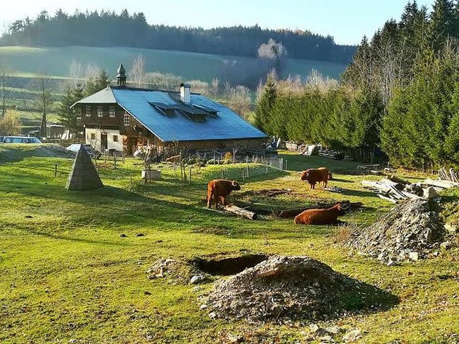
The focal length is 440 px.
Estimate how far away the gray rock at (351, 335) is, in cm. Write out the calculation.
Endpoints: (343, 341), (361, 330)
Actual size ≈ 33.4 cm
Apparent size = sqrt((361 - 343)^2 + (341 - 330)^2) = 21 px
Distance = focal length * actual size / apparent size = 440 * 33.4 / 21 = 699.8 cm
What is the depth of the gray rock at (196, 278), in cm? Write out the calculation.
Endpoints: (189, 281), (206, 277)
Actual size ≈ 40.0 cm
Apparent size = sqrt((206 - 189)^2 + (281 - 277)^2) = 17 px
Distance = focal length * actual size / apparent size = 440 * 40.0 / 17 = 1035.3 cm
